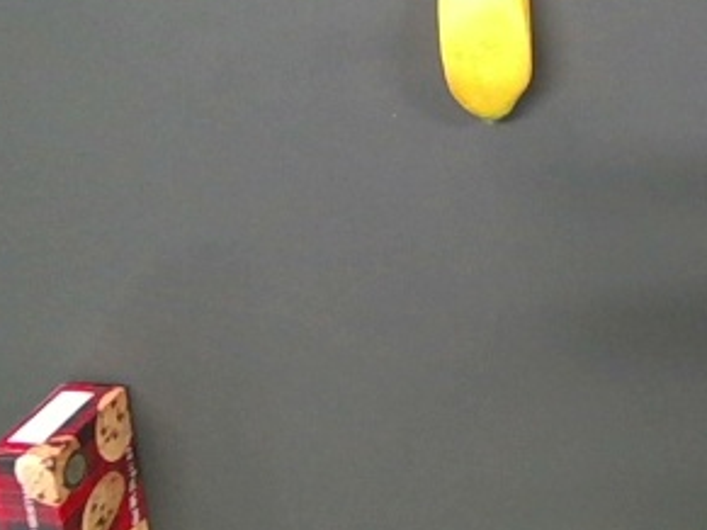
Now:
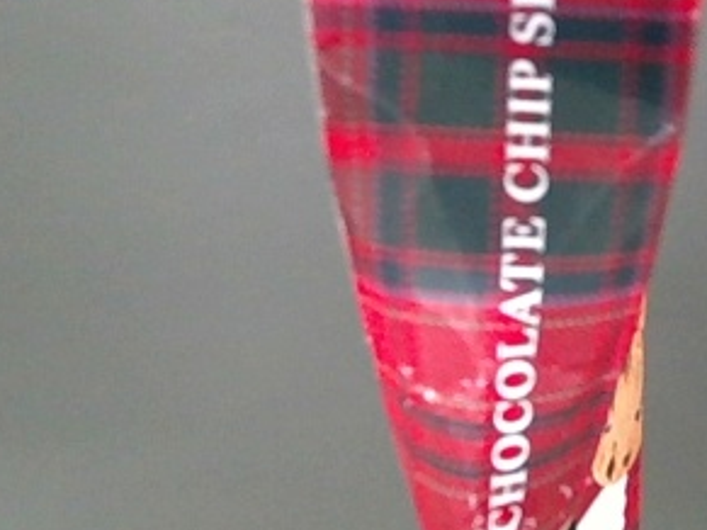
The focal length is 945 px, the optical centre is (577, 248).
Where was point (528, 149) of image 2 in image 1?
moved
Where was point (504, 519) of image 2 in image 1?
moved
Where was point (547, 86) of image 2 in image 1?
moved
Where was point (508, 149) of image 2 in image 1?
moved
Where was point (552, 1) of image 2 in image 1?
moved
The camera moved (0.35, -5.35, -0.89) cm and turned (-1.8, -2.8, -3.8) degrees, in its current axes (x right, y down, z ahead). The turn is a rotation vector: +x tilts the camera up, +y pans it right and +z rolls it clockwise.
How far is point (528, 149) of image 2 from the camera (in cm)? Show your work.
In image 1: it moved, so can't triangulate
Depth by eye ~ 9.4 cm
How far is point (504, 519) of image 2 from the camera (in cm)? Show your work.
In image 1: it moved, so can't triangulate
Depth by eye ~ 10.9 cm
